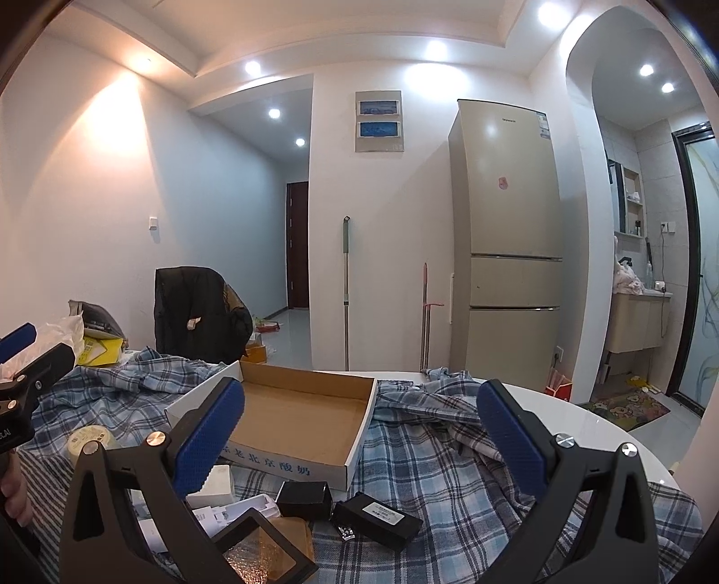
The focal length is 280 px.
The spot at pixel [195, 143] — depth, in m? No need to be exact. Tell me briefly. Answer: 2.0 m, roughly.
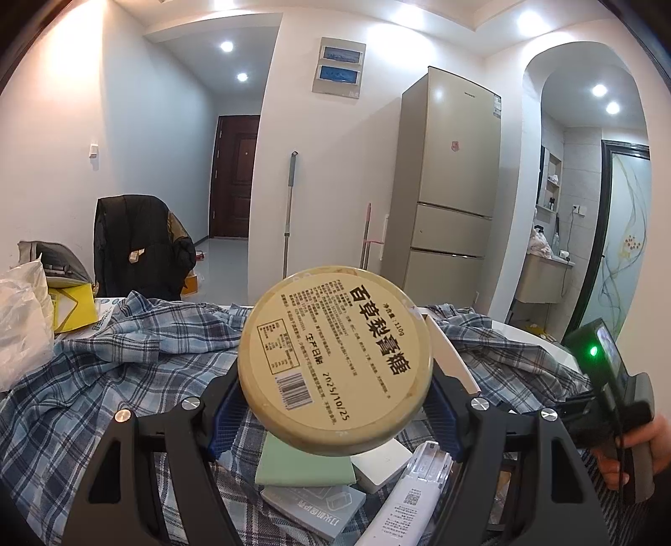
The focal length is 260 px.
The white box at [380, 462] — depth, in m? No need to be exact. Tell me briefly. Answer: 0.2 m, roughly.
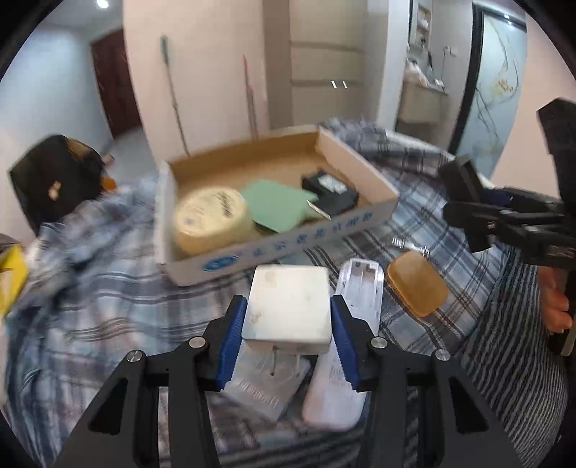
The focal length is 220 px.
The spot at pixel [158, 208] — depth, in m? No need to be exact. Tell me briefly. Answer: 0.2 m, roughly.
